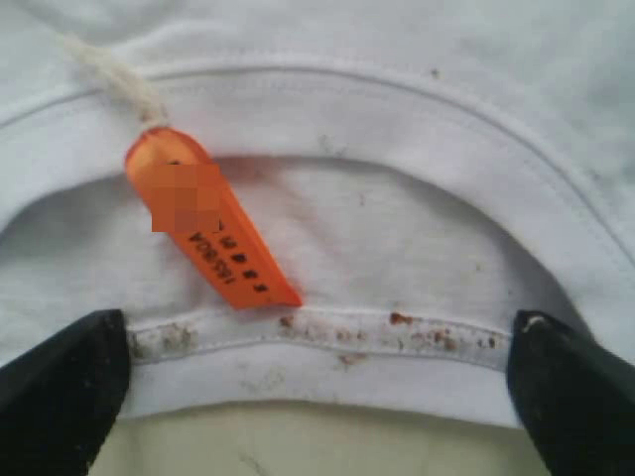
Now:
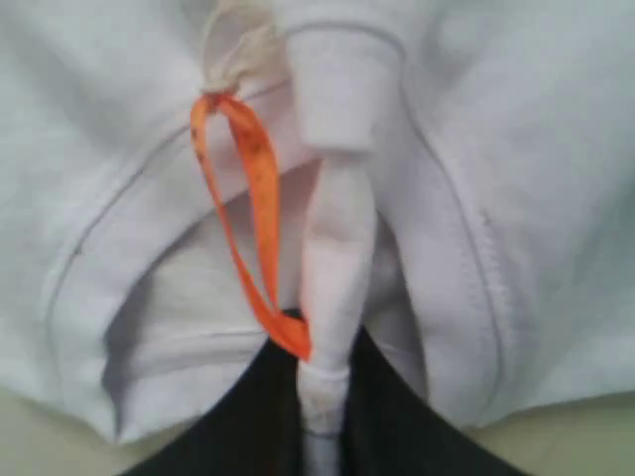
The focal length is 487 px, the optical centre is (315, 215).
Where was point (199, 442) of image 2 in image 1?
on the gripper
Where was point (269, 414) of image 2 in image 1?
on the gripper
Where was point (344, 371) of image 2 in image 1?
moved
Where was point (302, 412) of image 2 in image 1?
on the gripper
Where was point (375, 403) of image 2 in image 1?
on the gripper
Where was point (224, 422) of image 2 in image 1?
on the gripper
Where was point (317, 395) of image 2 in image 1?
moved
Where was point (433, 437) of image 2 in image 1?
on the gripper
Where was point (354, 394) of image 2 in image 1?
on the gripper
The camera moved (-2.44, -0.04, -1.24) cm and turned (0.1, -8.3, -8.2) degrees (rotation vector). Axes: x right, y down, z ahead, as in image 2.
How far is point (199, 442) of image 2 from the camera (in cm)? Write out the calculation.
In image 1: it moves with the camera, so can't triangulate
Depth by eye ~ 6.5 cm
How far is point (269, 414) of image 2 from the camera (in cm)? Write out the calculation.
In image 1: it moves with the camera, so can't triangulate
Depth by eye ~ 7.4 cm
